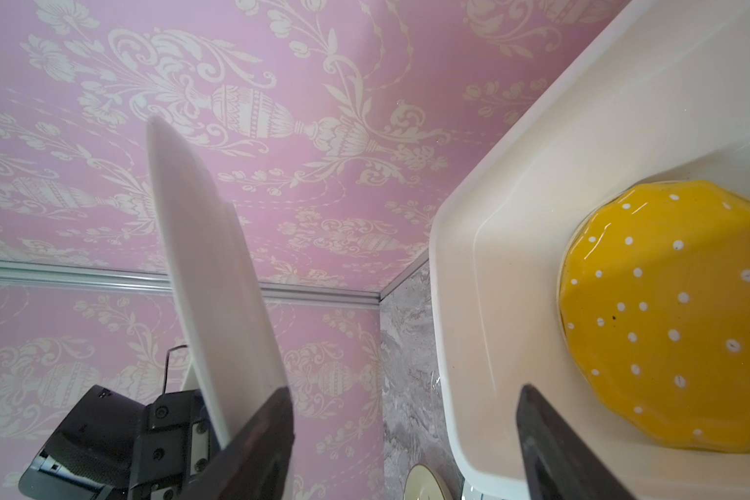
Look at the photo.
### Would the gripper still be short of the yellow dotted plate near (695, 304) after advancing 10 cm in the direction it points? (yes/no)
Yes.

### How much left-right adjustment before the fingers are lined up with the yellow dotted plate near (695, 304) in centimetres? Count left as positive.
-23.1

